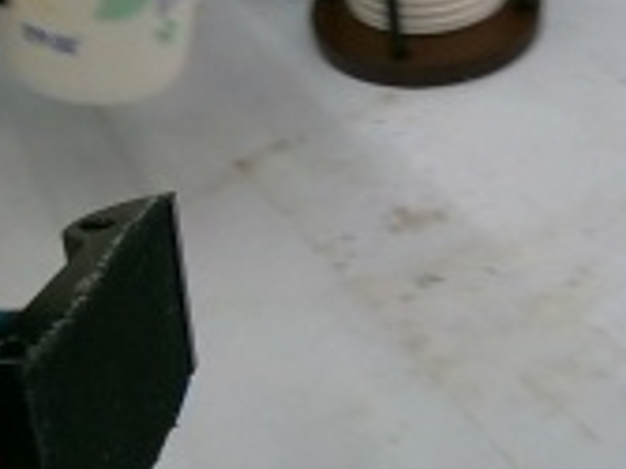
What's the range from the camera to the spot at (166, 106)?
36.5 cm

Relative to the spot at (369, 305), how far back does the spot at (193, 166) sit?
6.9 cm

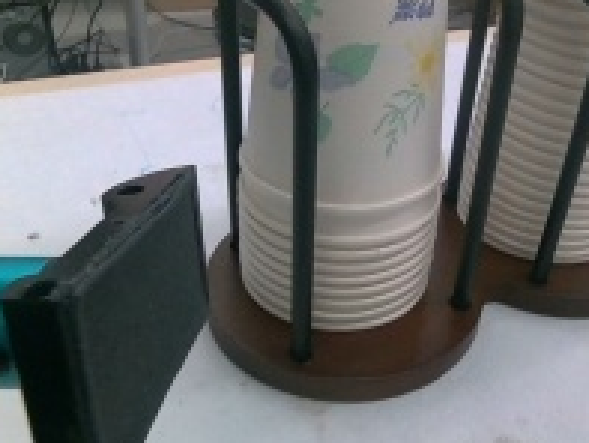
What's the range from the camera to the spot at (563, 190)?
22.5 cm

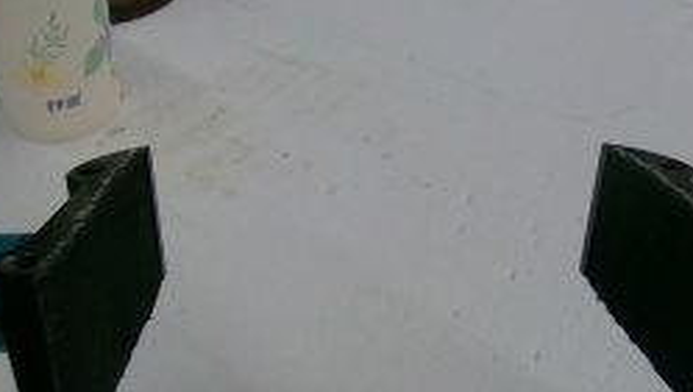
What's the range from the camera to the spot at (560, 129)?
28.8 cm

